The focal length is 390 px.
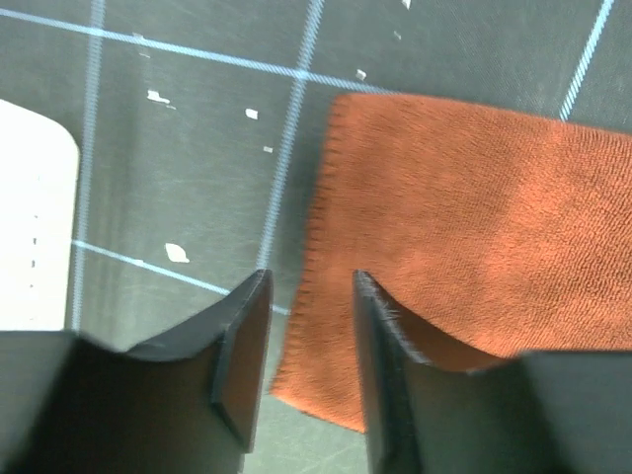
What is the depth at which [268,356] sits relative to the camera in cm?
19.8

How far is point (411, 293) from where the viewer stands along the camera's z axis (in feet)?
0.52

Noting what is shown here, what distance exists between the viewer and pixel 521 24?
0.466 feet

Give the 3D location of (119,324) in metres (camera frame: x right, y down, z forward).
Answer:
(-0.111, 0.049, 0.216)

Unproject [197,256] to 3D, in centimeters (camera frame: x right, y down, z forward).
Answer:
(-6.0, 1.0, 19.5)

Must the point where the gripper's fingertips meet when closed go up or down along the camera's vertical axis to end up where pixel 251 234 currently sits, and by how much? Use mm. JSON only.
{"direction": "up", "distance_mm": 19}

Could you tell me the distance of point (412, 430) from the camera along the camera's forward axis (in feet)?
0.20

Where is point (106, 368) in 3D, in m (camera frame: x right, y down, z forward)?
(-0.022, 0.014, 0.040)

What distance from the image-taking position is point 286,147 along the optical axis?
0.17m

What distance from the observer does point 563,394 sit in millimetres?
31

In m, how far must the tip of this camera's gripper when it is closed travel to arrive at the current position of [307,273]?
0.03

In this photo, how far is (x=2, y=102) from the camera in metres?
0.20

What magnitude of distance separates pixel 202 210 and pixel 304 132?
6.3cm

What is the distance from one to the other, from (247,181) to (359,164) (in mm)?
54

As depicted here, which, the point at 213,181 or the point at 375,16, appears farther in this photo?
the point at 213,181

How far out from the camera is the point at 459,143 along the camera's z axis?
14.3cm

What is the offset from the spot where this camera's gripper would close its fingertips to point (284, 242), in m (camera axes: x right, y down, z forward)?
(-0.013, -0.015, 0.033)

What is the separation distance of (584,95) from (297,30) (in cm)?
11.4

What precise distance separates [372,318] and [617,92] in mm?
126

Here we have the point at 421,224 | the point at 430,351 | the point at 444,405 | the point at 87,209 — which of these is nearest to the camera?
the point at 444,405

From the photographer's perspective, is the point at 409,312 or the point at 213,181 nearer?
the point at 409,312

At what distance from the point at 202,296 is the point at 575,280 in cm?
16.6

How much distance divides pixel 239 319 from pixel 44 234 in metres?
0.17

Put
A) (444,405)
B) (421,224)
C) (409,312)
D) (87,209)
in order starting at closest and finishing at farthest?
(444,405), (409,312), (421,224), (87,209)

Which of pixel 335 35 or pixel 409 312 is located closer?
pixel 409 312

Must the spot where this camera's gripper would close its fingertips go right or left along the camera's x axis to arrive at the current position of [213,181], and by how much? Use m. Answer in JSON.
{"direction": "left", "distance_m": 0.047}

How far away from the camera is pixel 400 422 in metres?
0.07
